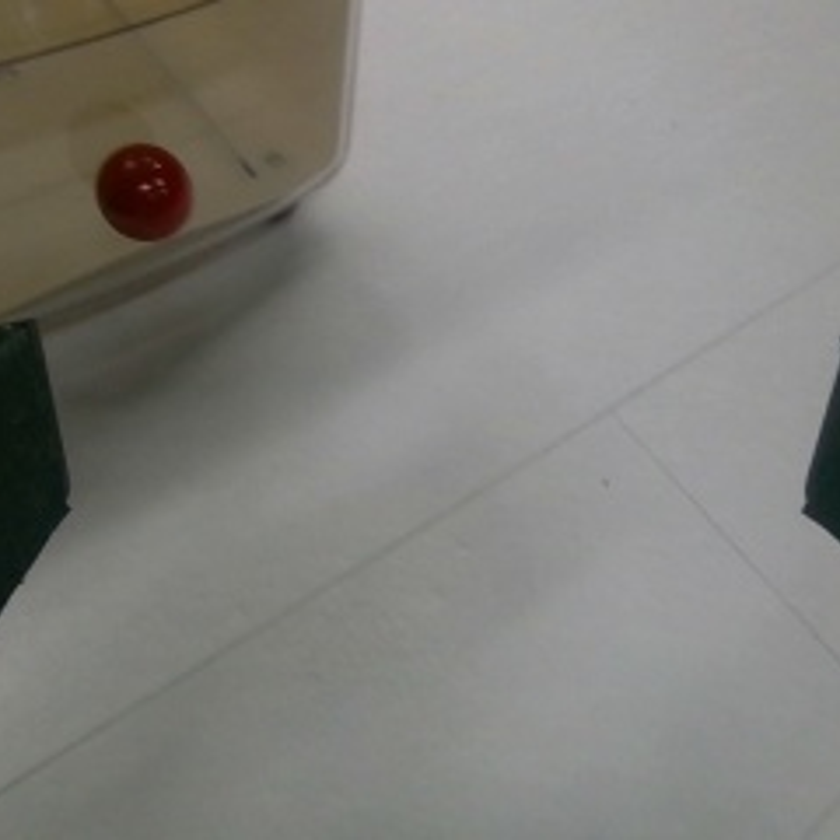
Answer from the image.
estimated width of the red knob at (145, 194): 1.7cm
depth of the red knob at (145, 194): 13.6cm
